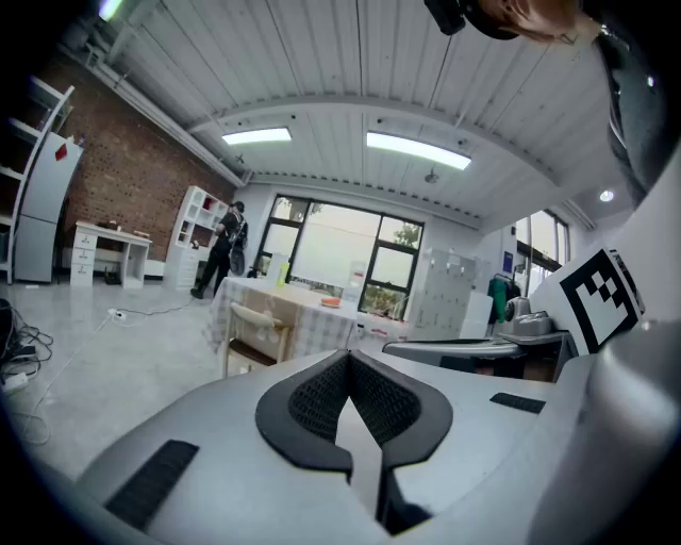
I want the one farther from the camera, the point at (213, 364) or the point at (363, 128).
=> the point at (363, 128)
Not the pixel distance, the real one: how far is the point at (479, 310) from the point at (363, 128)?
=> 11.1 feet
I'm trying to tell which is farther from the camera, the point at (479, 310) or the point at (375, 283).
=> the point at (375, 283)
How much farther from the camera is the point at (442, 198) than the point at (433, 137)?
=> 3.9 feet
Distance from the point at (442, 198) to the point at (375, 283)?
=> 7.1 feet
